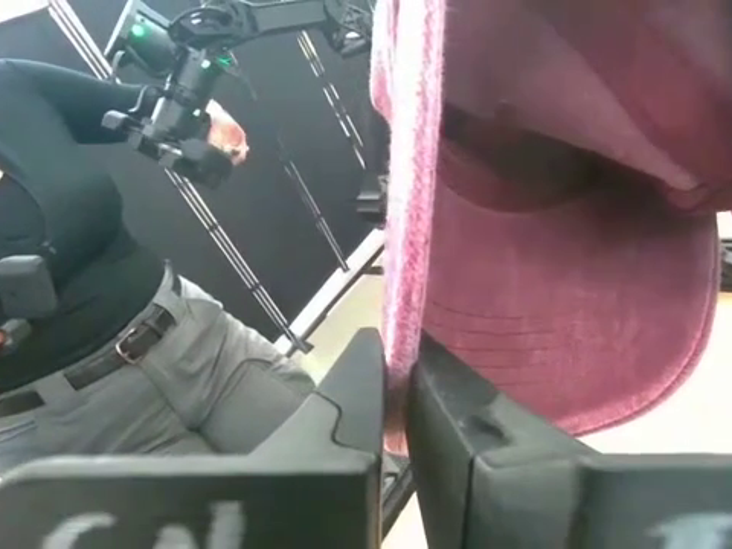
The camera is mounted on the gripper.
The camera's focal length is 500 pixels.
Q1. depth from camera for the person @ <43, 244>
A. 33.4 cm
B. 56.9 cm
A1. B.

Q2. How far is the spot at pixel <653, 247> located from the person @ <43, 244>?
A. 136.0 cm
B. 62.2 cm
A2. B.

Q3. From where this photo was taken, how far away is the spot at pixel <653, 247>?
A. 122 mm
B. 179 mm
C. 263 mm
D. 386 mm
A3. B.

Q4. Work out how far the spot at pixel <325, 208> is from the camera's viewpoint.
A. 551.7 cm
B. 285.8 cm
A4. B.

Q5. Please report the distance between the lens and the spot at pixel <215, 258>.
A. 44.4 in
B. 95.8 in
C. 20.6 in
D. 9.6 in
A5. B.

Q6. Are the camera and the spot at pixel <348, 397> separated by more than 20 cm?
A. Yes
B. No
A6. B.

